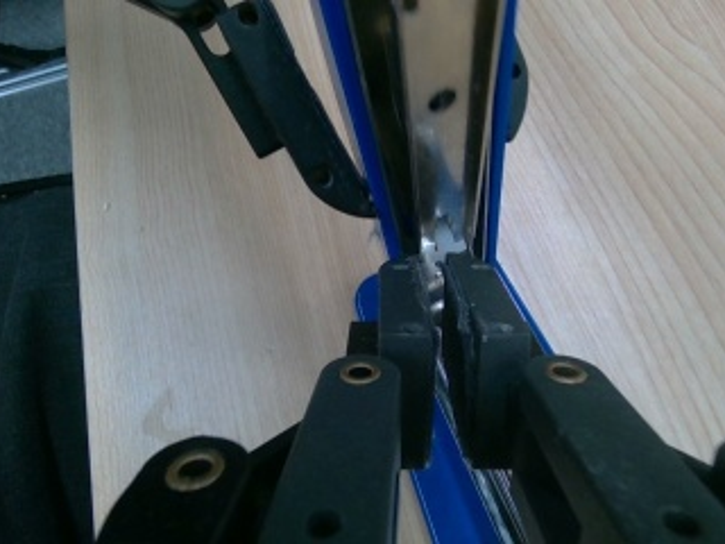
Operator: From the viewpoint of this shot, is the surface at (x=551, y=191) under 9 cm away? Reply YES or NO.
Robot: NO
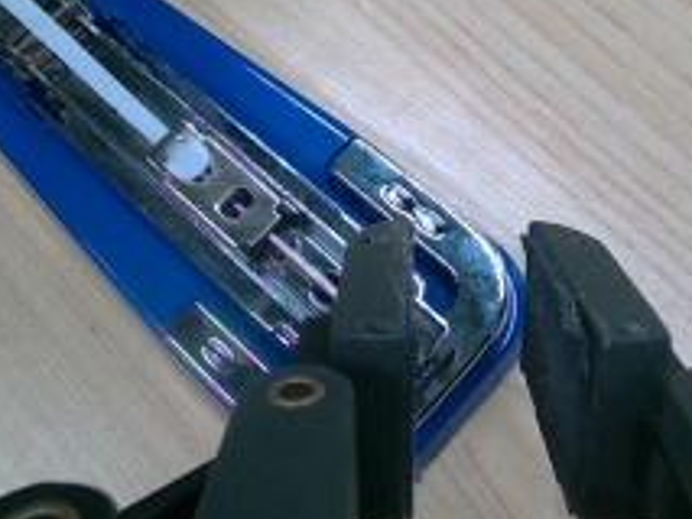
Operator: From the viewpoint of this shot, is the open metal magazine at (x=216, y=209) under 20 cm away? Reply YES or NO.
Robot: YES
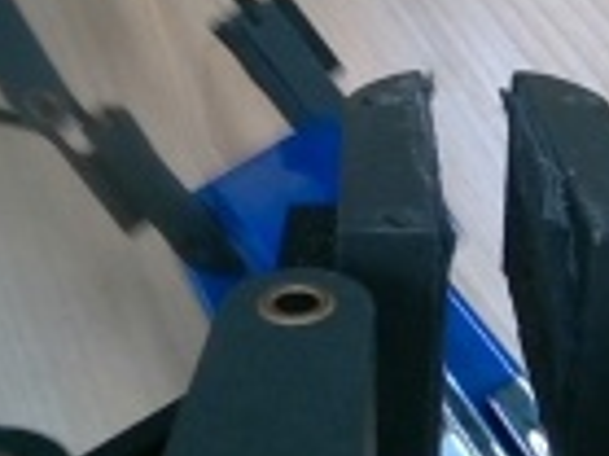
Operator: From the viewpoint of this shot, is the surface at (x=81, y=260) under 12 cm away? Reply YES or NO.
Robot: NO
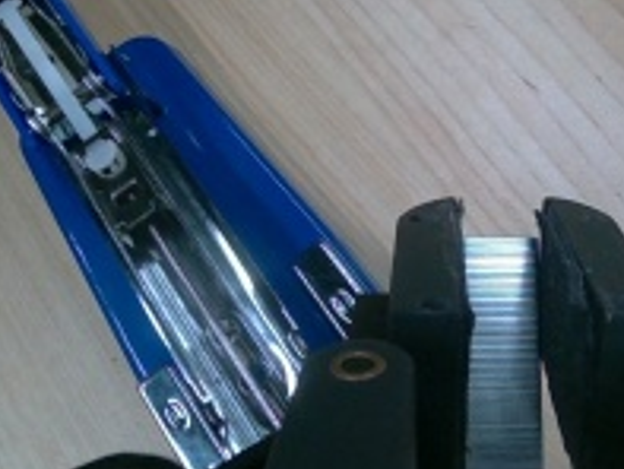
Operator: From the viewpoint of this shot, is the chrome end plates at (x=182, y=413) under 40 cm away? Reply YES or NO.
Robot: YES
